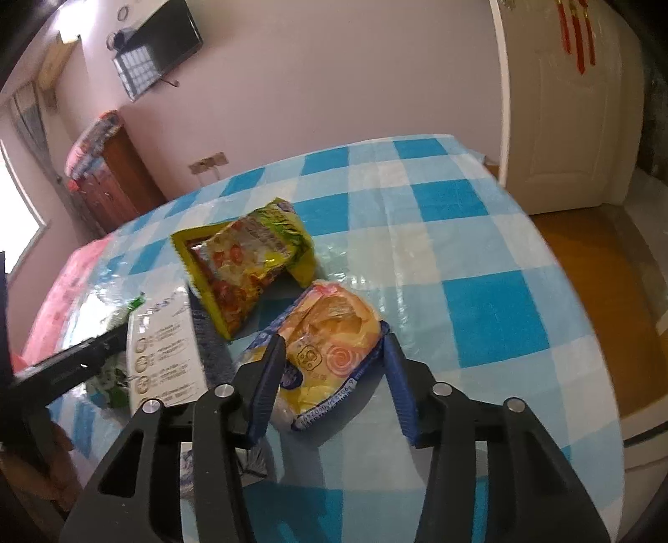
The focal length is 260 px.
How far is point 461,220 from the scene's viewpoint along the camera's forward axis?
174 mm

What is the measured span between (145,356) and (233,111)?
1478 mm

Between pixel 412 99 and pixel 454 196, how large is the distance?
1.097 meters

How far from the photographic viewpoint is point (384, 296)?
14.9 centimetres

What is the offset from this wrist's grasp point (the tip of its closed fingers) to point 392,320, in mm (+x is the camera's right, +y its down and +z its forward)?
(30, -13, 9)

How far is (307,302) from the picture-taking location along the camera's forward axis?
0.446 feet

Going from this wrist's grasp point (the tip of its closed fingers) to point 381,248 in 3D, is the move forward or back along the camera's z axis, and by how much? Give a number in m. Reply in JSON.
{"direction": "forward", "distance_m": 0.044}

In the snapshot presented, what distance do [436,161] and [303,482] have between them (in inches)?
11.38

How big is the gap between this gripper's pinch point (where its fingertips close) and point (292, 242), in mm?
66

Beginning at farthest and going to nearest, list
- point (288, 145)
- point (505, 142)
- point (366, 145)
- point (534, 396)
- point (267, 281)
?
point (288, 145) > point (505, 142) > point (366, 145) > point (267, 281) > point (534, 396)

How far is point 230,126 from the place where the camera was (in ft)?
3.974

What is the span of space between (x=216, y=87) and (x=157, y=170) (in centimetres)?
93.2

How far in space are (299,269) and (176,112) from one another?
1.720 meters

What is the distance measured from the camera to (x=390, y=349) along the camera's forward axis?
4.13 inches

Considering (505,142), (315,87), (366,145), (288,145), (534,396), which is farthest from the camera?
(288,145)

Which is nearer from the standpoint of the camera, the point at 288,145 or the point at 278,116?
the point at 278,116

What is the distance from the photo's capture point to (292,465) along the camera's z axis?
97 mm

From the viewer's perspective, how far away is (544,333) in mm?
105

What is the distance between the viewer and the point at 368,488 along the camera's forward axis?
0.275 feet

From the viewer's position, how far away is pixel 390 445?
0.096m

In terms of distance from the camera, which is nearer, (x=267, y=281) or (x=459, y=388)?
(x=459, y=388)

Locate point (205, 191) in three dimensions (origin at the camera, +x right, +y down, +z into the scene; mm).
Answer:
(-193, -127, 331)

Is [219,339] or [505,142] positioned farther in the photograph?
[505,142]

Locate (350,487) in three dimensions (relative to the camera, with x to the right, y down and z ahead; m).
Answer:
(0.006, 0.094, 0.086)

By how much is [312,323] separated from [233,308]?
0.181 feet

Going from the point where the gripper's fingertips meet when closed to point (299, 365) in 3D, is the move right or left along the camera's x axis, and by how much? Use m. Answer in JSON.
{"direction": "left", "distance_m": 0.019}

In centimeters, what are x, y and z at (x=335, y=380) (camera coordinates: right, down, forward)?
(-0.1, 4.7, 11.0)
